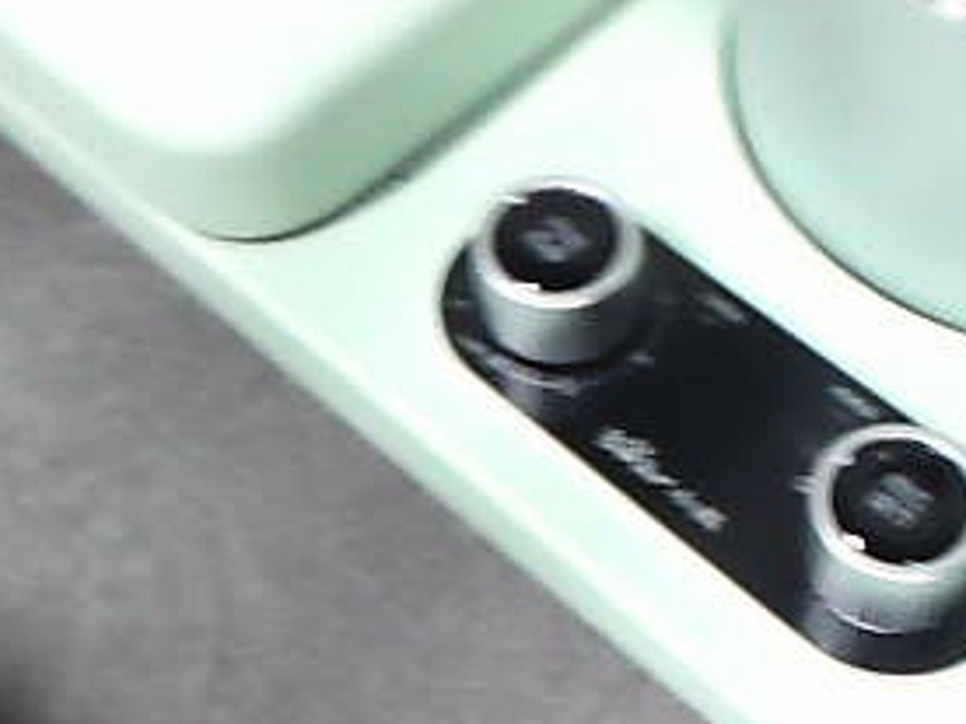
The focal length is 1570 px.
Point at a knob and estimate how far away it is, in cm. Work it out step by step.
Position in the image: (901, 501)
Endpoints: (903, 424), (903, 631)
Apparent size = 631 - 424 = 207 px
Actual size ≈ 3.8 cm
Depth = focal length × actual size / apparent size = 1570 × 3.8 / 207 = 28.8 cm
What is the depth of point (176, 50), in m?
0.320
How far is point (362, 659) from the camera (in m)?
0.348
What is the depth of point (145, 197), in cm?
33.6
